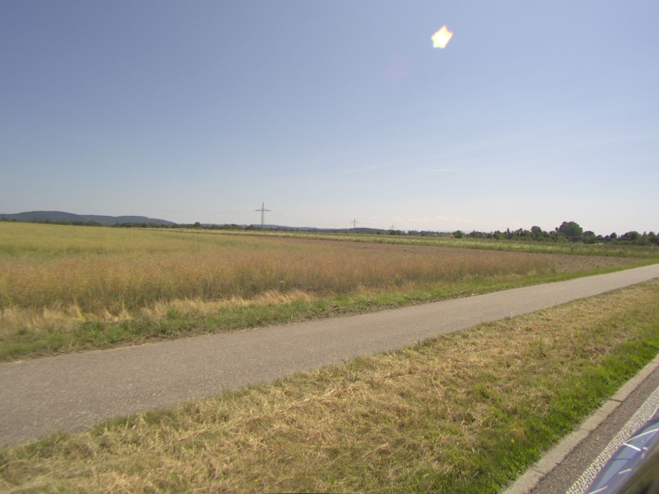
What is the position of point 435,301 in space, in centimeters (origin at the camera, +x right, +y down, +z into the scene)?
(325, 162, 1287)

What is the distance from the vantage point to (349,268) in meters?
13.3

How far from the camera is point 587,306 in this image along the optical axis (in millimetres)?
11099

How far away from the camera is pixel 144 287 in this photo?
29.7ft

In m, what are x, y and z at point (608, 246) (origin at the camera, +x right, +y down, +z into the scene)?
(48.67, -0.14, 74.21)

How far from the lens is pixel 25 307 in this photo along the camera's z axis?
23.9 ft

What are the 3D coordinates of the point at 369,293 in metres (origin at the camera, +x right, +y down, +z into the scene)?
(1.23, 1.40, 12.90)

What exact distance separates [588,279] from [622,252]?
51.3 m

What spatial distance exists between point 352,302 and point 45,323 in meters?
7.04

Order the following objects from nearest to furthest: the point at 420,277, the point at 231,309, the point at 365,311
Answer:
1. the point at 231,309
2. the point at 365,311
3. the point at 420,277

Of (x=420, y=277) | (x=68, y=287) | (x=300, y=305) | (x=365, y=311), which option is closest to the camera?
(x=68, y=287)

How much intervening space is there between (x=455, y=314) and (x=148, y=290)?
24.8ft

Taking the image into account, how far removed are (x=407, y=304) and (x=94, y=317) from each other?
317 inches

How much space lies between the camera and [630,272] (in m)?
27.4

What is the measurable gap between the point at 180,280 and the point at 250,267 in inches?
98.1

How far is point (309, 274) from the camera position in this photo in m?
12.4

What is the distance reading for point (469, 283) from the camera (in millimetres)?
16435

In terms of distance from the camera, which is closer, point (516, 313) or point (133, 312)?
point (133, 312)

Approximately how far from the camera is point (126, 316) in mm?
8180

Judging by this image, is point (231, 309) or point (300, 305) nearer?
point (231, 309)

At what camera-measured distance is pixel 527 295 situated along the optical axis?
1463 cm

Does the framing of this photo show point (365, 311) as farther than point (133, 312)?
Yes

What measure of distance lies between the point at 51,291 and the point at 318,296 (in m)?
6.45
